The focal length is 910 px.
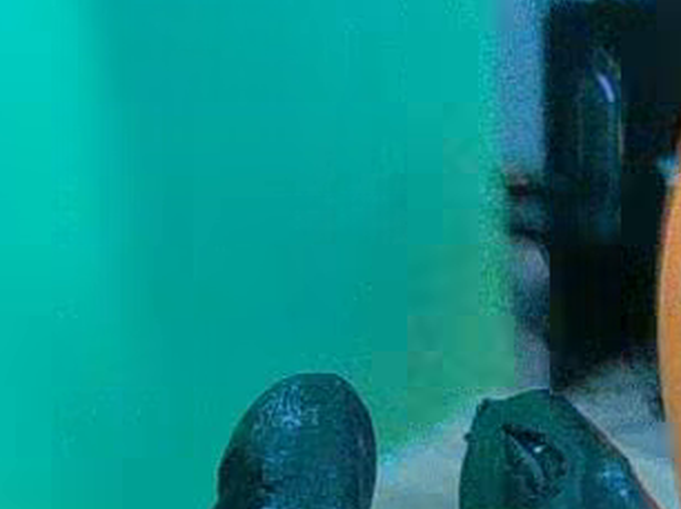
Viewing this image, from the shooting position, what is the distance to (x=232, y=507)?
2.78 inches

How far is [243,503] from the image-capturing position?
0.070 meters

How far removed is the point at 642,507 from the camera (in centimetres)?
7.0

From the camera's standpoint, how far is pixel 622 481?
71 mm

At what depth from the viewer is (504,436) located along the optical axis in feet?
0.266
